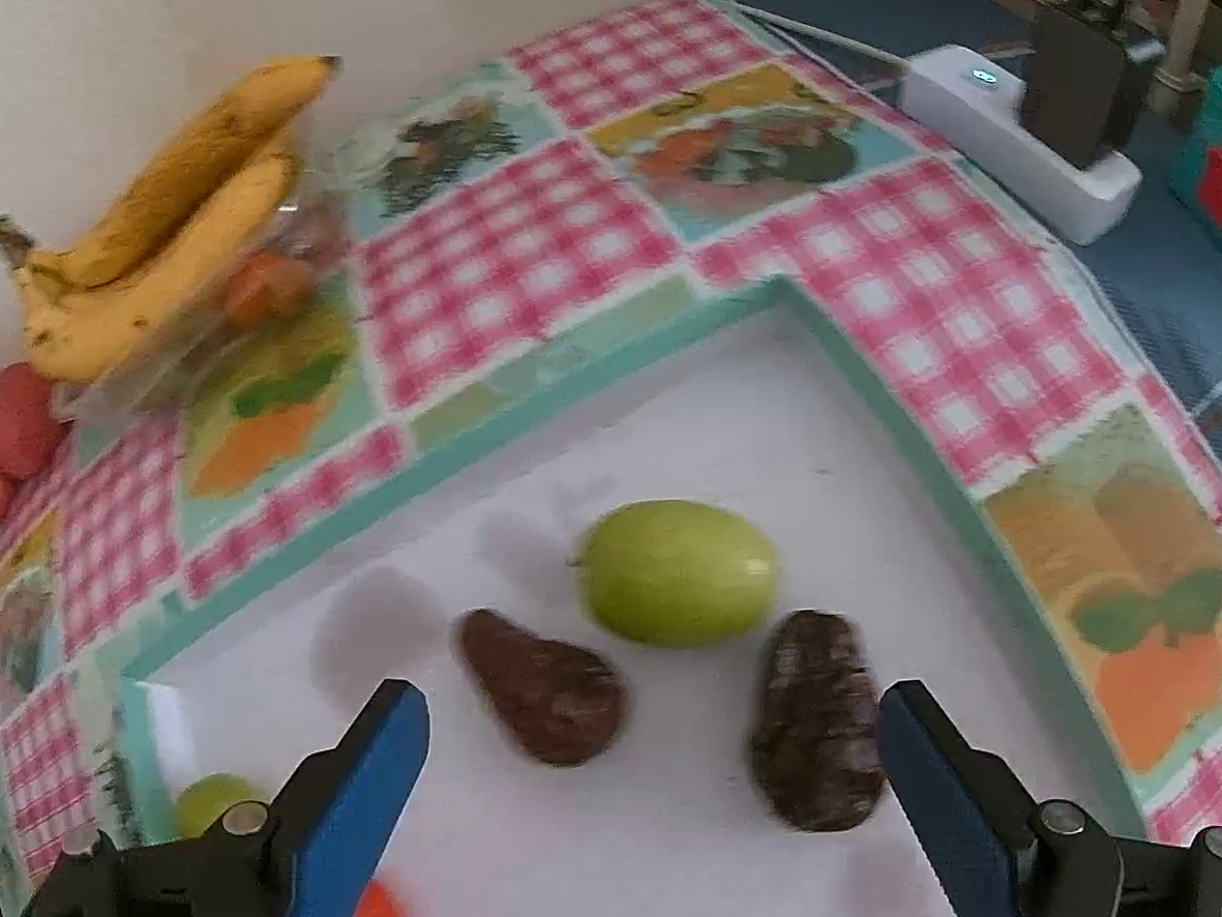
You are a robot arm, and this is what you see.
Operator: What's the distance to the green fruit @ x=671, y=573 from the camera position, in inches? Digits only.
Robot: 6.0
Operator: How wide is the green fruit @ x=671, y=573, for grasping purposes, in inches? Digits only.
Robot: 1.9
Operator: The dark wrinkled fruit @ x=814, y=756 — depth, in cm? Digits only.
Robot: 13.5
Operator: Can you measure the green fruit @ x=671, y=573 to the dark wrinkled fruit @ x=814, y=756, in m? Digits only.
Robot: 0.055
